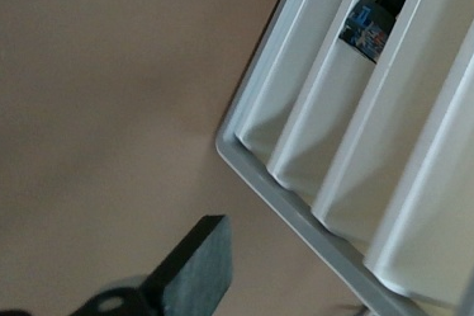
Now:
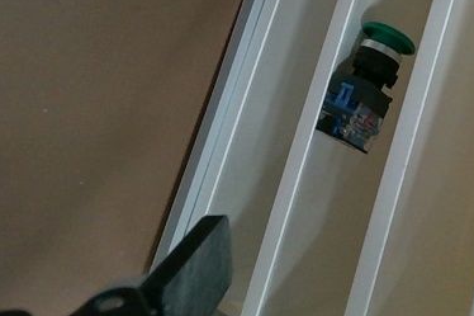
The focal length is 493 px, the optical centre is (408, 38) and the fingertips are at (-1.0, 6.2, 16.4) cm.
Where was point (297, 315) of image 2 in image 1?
[308, 177]
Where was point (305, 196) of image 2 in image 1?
[325, 86]
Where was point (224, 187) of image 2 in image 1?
[277, 77]
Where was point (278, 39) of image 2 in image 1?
out of view
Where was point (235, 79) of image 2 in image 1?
out of view
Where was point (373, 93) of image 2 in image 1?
[384, 16]
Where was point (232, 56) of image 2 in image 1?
out of view
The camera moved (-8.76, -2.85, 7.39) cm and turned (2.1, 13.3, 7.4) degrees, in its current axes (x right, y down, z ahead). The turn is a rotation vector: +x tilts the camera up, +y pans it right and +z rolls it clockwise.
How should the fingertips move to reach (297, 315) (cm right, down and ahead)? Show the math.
Same point in image 1: (308, 177)
Lens distortion: small
Without the rotation = (308, 177) rotated by (-2.1, -13.3, -7.4) degrees = (201, 229)
Disparity in x = 201 − 297 = -96 px
Pixels from centre = 201 − 408 = -207 px
Depth = (focal length × move right − pixels from centre × move ahead) ÷ disparity = (493 × (-8.76) − (-207) × 7.39) ÷ (-96) = (-4318.68 − (-1529.73)) ÷ (-96) = -2788.95 ÷ (-96) = 29.1 cm
Right of the camera ≈ -6.6 cm
Down from the camera ≈ 16.5 cm
Offset = (right, down, depth) − fingertips = (-6.6, 16.5, 29.1) − (-1.0, 6.2, 16.4) = (-5.6, 10.3, 12.7) cm
Is that point where the fingertips would close? no
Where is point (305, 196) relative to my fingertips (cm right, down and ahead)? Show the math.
Same point in image 1: (325, 86)
Lens distortion: small
Without the rotation = (325, 86) rotated by (-2.1, -13.3, -7.4) degrees = (209, 127)
Disparity in x = 209 − 305 = -96 px
Pixels from centre = 209 − 408 = -199 px
Depth = (focal length × move right − pixels from centre × move ahead) ÷ disparity = (493 × (-8.76) − (-199) × 7.39) ÷ (-96) = (-4318.68 − (-1470.61)) ÷ (-96) = -2848.07 ÷ (-96) = 29.7 cm
Right of the camera = (x − centre x) × depth ÷ focal length = (305 − 408) × 29.7 ÷ 493 = -6.2 cm
Down from the camera = (y − centre y) × depth ÷ focal length = (196 − 38) × 29.7 ÷ 493 = 9.5 cm
Offset = (right, down, depth) − fingertips = (-6.2, 9.5, 29.7) − (-1.0, 6.2, 16.4) = (-5.2, 3.3, 13.3) cm
Is that point where the fingertips would close? no
